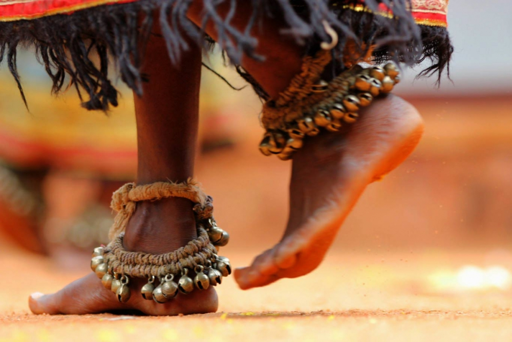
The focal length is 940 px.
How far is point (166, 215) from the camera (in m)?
0.90
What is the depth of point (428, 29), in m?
0.86
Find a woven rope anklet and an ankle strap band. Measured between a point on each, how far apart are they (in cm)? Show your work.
Woven rope anklet: at (166, 263), depth ≈ 88.0 cm
Ankle strap band: at (153, 194), depth ≈ 89.7 cm
Difference across the image ≈ 6.5 cm
Depth difference = 89.7 - 88.0 = 1.7 cm
Distance = sqrt(difference across the image^2 + depth difference^2) = sqrt(6.5^2 + 1.7^2) = 6.7 cm
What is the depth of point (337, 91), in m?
0.76
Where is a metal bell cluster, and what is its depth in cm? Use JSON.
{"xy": [163, 281], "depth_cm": 87.1}
